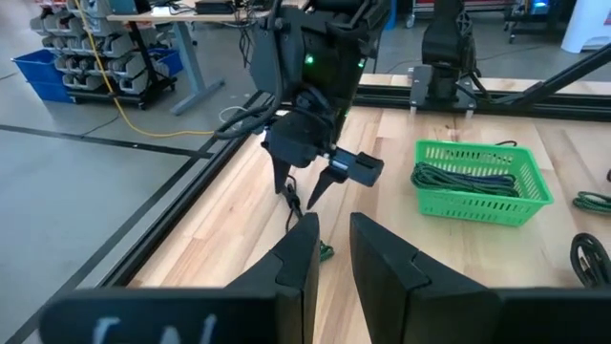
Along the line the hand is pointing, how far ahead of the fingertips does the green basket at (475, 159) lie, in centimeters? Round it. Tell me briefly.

34 centimetres ahead.

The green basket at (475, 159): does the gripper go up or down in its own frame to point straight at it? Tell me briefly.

It's down.

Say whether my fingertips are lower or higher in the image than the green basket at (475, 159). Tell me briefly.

The fingertips are lower in the image.

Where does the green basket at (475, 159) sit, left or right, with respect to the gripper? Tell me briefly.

Right, I think.

